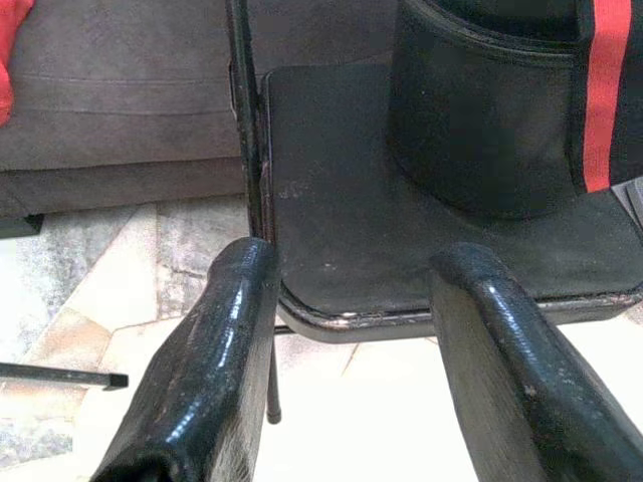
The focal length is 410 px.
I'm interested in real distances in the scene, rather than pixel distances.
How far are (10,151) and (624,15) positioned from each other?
711 millimetres

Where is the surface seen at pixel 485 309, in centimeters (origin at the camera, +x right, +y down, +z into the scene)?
(2.8, 1.3, 7.3)

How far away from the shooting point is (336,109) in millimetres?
496

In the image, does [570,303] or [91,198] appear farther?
[91,198]

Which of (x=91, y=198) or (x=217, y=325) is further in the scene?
(x=91, y=198)

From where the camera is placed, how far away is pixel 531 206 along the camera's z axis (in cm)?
39.0

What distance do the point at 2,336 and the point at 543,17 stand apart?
92.4cm

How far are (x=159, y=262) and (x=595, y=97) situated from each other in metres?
0.785

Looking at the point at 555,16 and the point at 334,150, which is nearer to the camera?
the point at 555,16

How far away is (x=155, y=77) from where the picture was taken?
0.543m

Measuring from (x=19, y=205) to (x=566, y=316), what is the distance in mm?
864

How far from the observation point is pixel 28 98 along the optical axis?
526 mm

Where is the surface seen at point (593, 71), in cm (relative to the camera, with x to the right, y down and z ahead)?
(14.4, -9.0, 22.1)

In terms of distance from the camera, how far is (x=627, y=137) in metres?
0.253

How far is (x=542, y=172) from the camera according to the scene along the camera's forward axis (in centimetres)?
34.5

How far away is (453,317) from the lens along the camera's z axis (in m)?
0.089

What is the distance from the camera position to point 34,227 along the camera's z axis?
0.836m

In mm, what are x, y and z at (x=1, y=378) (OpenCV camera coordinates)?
(-444, 191, 559)

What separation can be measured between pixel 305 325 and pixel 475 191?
0.649 feet

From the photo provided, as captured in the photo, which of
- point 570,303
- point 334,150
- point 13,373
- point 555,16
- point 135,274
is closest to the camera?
point 555,16

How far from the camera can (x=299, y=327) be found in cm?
35.5

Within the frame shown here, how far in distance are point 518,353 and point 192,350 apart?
5.0 centimetres

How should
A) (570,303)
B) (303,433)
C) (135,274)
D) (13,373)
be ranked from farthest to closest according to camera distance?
1. (135,274)
2. (303,433)
3. (13,373)
4. (570,303)
